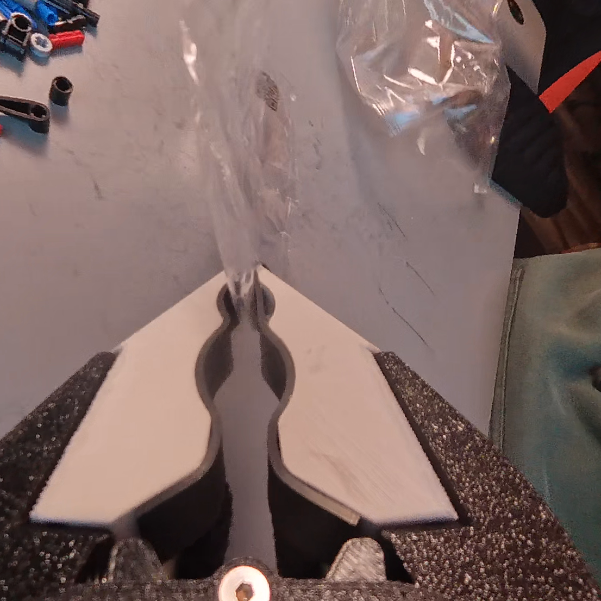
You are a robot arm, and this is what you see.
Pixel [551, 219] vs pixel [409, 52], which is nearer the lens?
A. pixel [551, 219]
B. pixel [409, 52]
B
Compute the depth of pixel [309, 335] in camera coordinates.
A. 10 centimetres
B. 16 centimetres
A
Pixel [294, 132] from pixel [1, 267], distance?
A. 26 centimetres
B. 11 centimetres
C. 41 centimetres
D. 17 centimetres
D
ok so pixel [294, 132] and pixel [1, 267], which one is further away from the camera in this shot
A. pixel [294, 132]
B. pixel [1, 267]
A
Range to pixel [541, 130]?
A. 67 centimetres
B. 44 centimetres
B
